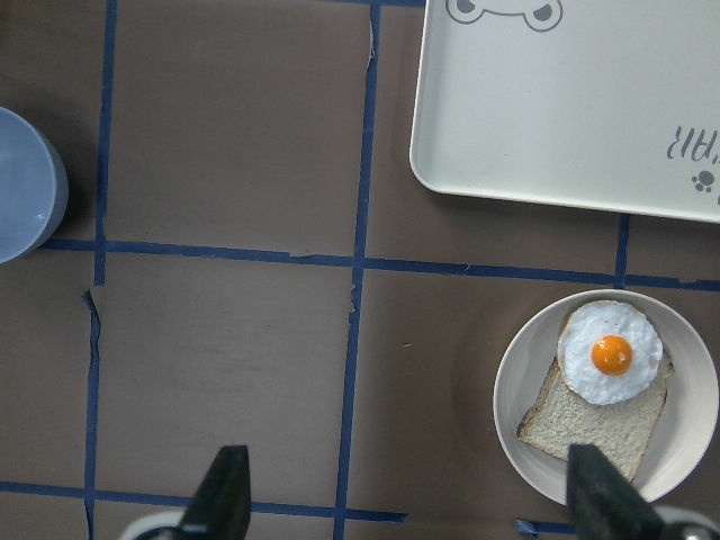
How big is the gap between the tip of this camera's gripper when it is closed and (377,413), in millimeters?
336

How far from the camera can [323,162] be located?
479 mm

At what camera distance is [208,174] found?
1.577 feet

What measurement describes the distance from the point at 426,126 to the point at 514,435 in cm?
29.1

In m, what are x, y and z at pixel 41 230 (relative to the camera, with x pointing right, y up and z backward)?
(-0.274, 0.036, -0.444)

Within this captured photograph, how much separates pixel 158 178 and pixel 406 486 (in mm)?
369

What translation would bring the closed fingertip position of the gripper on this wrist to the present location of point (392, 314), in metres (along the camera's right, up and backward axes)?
(0.014, 0.018, -0.324)

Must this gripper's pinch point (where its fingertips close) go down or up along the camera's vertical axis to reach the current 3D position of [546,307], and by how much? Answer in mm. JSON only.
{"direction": "up", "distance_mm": 27}

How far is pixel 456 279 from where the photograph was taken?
48.1 cm

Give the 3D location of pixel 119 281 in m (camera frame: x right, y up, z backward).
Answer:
(-0.227, -0.009, -0.486)

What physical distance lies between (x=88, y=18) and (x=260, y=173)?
212 millimetres

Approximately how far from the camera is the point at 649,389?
1.523ft

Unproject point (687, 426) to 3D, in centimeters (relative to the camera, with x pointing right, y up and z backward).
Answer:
(29.2, -13.9, -46.8)

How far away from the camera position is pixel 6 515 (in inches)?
19.60

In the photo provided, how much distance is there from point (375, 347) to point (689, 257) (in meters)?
0.30

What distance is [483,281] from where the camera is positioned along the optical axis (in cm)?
48.1

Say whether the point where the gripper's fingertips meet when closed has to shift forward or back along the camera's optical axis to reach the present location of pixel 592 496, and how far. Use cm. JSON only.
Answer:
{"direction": "back", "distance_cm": 3.1}

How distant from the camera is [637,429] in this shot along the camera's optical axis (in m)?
0.47

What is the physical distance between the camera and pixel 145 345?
48.9cm

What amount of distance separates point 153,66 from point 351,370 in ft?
1.09

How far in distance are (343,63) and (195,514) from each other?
1.430 ft

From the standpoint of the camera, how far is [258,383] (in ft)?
1.60
